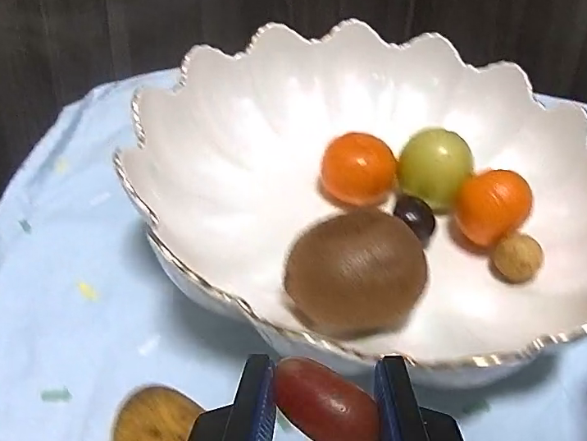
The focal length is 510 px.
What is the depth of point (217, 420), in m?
0.090
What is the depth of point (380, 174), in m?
0.283
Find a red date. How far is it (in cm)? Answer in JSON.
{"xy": [328, 405], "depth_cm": 10.6}
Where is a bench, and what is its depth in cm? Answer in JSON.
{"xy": [19, 307], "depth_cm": 22.5}
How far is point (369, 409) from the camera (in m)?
0.108
